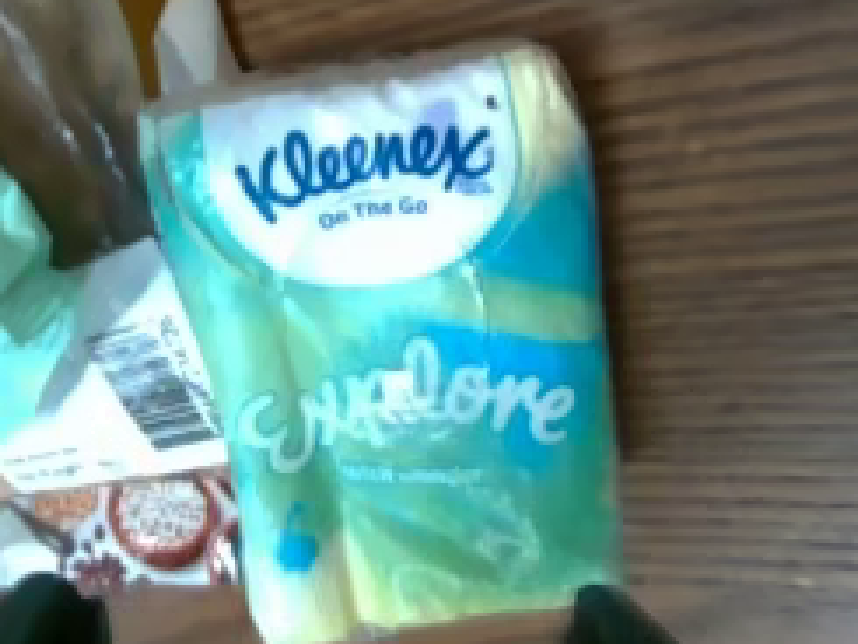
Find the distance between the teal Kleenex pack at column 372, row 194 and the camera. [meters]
0.133 m
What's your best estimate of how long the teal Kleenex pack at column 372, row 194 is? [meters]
0.071 m
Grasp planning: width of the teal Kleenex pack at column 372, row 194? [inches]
1.9 in
